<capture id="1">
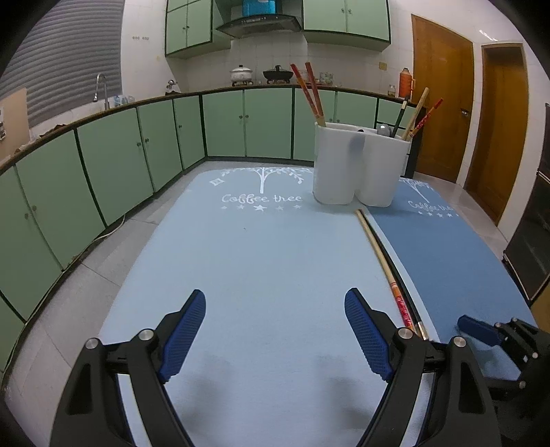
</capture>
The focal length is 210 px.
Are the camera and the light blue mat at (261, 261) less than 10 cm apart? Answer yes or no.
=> No.
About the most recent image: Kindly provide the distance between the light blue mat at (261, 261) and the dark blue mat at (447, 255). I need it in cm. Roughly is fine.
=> It's about 27 cm.
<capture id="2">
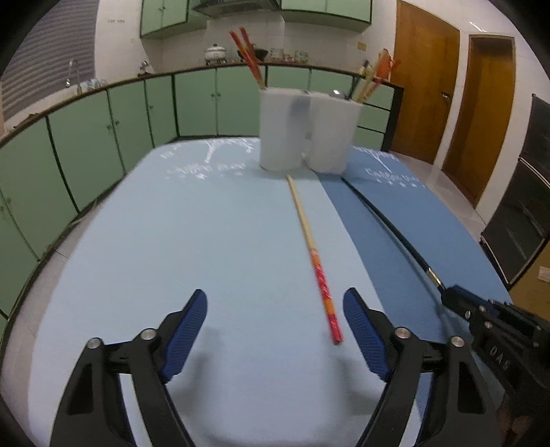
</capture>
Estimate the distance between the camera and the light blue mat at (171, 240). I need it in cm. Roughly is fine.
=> Its depth is about 20 cm.
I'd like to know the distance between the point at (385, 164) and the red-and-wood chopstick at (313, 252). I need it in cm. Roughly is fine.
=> It's about 32 cm.
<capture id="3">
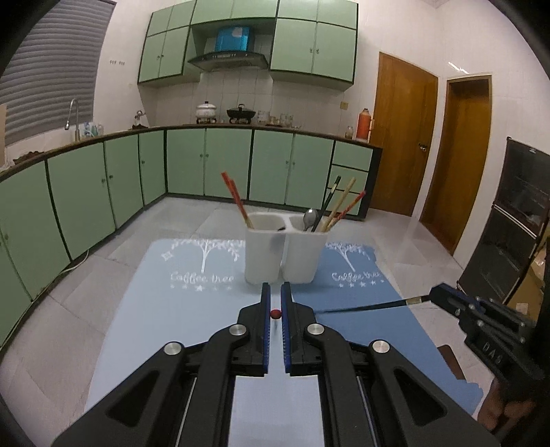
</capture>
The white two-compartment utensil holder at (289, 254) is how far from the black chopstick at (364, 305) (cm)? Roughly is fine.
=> Roughly 18 cm.
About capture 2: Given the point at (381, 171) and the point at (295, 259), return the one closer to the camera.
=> the point at (295, 259)
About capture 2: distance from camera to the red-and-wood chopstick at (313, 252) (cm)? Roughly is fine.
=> About 19 cm.
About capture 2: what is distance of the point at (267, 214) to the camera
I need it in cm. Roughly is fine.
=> Around 23 cm.
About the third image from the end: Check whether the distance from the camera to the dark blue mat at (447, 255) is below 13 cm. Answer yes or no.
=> No.
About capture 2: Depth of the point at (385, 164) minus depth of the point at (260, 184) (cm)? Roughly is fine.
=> 11 cm farther.
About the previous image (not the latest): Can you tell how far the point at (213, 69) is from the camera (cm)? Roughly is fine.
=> Maybe 141 cm.
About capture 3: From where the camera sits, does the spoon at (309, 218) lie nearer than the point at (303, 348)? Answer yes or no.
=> No.
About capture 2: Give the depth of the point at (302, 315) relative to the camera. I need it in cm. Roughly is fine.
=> It's 15 cm away.
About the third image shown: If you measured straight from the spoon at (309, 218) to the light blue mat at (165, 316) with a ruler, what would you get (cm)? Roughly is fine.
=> About 33 cm.
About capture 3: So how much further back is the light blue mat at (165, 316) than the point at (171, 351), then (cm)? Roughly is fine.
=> About 24 cm further away.
